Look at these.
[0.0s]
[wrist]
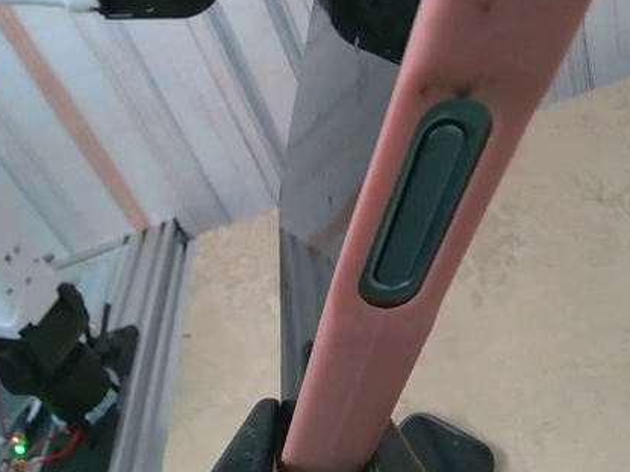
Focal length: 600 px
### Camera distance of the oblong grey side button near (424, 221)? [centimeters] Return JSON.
{"estimate_cm": 6.0}

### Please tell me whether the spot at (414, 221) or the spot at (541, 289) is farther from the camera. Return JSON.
{"estimate": "spot at (541, 289)"}

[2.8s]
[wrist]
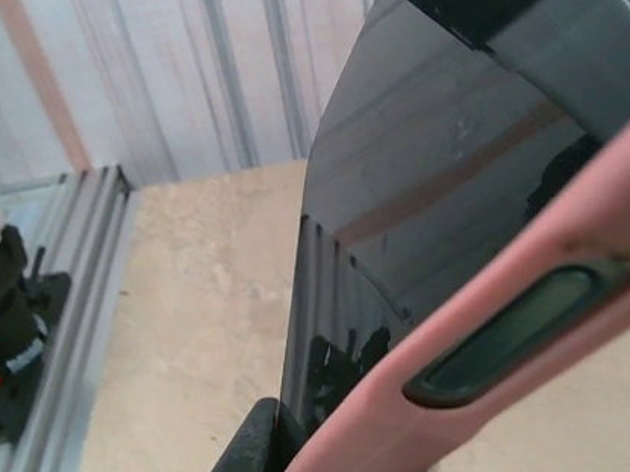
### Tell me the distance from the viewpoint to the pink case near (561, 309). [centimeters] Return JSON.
{"estimate_cm": 5.1}

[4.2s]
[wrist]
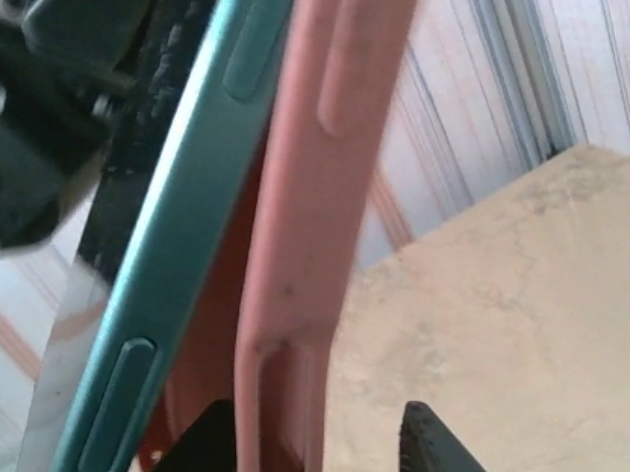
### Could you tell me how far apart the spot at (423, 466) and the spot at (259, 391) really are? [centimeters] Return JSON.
{"estimate_cm": 2.4}

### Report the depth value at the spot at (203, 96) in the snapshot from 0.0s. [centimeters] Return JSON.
{"estimate_cm": 75.6}

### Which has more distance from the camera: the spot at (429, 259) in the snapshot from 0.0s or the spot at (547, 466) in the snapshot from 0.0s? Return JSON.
{"estimate": "spot at (547, 466) in the snapshot from 0.0s"}

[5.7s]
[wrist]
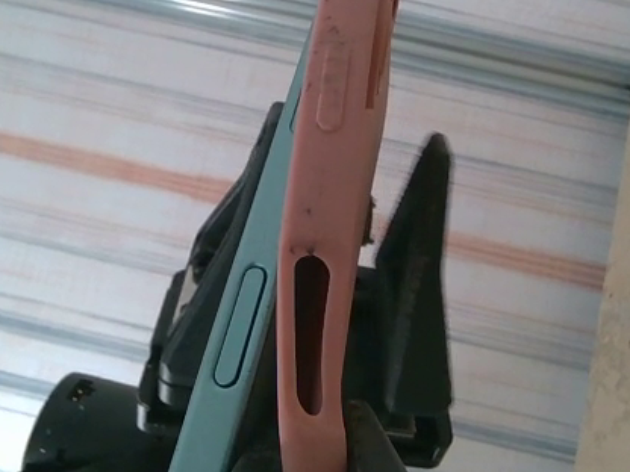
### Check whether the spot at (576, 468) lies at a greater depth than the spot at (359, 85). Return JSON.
{"estimate": true}

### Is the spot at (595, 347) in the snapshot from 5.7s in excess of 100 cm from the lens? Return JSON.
{"estimate": false}

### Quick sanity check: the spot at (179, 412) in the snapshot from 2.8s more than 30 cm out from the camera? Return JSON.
{"estimate": true}

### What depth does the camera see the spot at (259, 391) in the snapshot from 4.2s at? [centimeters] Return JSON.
{"estimate_cm": 6.8}

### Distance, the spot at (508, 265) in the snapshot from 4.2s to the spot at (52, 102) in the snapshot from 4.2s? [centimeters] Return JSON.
{"estimate_cm": 55.3}

